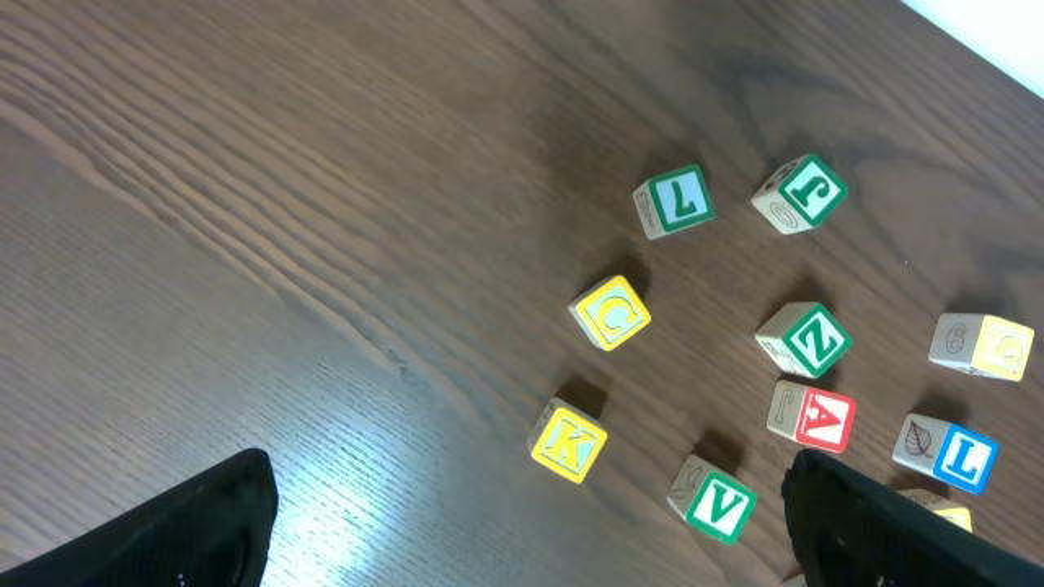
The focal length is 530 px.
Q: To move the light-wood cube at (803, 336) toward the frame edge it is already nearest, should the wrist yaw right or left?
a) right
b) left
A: b)
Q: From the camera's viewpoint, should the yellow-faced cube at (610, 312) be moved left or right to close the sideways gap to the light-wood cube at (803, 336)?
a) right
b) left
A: a)
